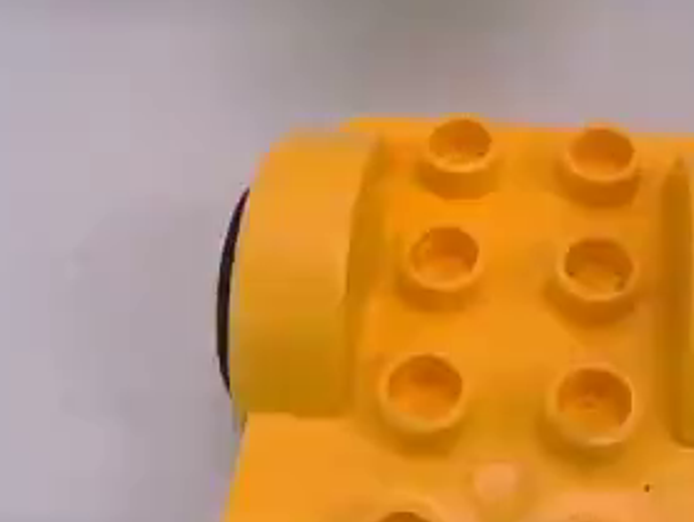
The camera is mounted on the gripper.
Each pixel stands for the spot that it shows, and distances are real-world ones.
Question: How far do you reckon point (240, 408) is from point (153, 295)? Roughly is fine. Reply in plain English.
Answer: Straight line: 43 millimeters.

Question: What distance separates point (473, 283) from point (61, 380)? Roughly is fine. Reply in plain English.
Answer: My estimate is 59 millimeters.

Question: How far is point (88, 61) from me, looking through this camera? Roughly is fine. Reply in plain English.
Answer: That's 165 millimeters.

